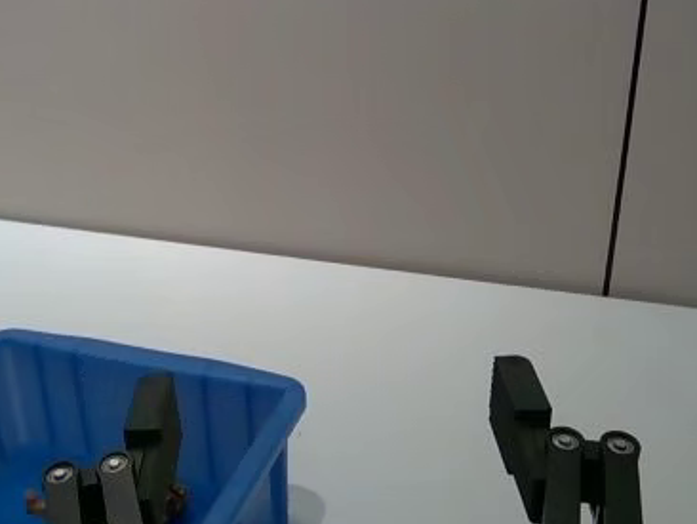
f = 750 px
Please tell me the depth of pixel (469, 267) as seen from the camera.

Roughly 61.9 cm from the viewpoint.

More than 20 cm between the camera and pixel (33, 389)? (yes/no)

yes

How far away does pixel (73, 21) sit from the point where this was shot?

Close to 61.5 cm.

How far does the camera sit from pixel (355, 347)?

Roughly 52.5 cm.

